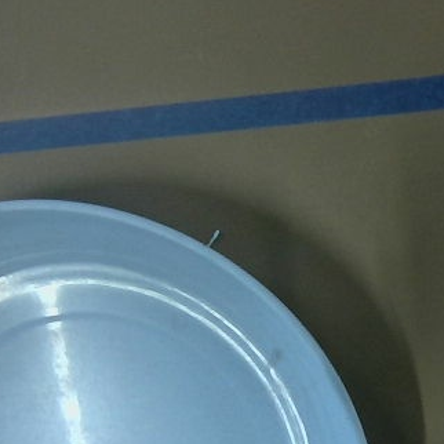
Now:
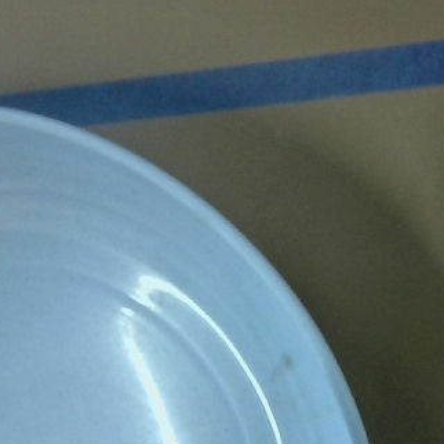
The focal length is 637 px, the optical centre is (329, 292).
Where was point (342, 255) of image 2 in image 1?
[323, 247]
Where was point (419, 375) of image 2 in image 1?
[385, 344]
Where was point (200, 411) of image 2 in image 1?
[206, 377]
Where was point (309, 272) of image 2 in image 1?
[296, 260]
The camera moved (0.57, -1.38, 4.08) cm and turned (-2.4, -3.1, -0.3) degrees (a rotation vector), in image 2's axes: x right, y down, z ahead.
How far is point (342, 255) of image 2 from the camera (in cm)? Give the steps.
Match in image 1: (323, 247)
Lens distortion: small
With the camera's turn undone = (323, 247) rotated by (2.4, 3.1, 0.3) degrees = (358, 220)
Parallax in y = 220 - 255 = -35 px
Pixels from centre = 220 - 292 = -72 px
Depth = (focal length * move down - pixels from centre * move ahead) / parallax = (637 * (-1.38) - (-72) * 4.08) / (-35) = (-879.06 - (-293.76)) / (-35) = -585.3 / (-35) = 16.7 cm
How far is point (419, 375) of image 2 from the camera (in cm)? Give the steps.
Match in image 1: (385, 344)
Lens distortion: small
With the camera's turn undone = (385, 344) rotated by (2.4, 3.1, 0.3) degrees = (420, 318)
Parallax in y = 318 - 375 = -57 px
Pixels from centre = 318 - 292 = 26 px
Depth = (focal length * move down - pixels from centre * move ahead) / parallax = (637 * (-1.38) - 26 * 4.08) / (-57) = (-879.06 - 106.08) / (-57) = -985.14 / (-57) = 17.3 cm
